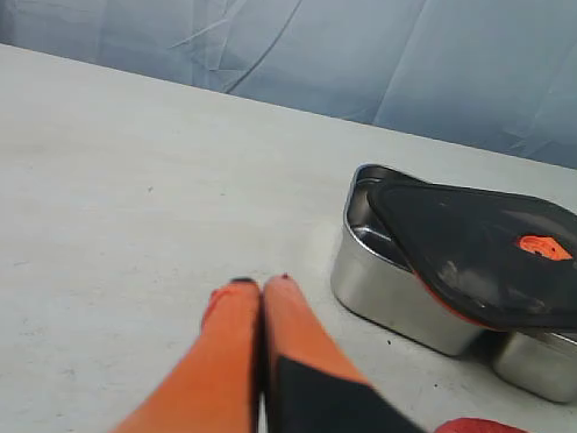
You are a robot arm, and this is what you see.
Quick one: depth of the surface at (x=178, y=160)? Roughly is fine. Don't use digits.

Fifty-four centimetres

Distance, the surface at (x=259, y=329) to the surface at (x=446, y=324)? Roughly is fine. Don't use digits.

Thirty-four centimetres

In terms of distance from the camera, does the surface at (x=436, y=111) exceed the surface at (x=37, y=417)?

Yes

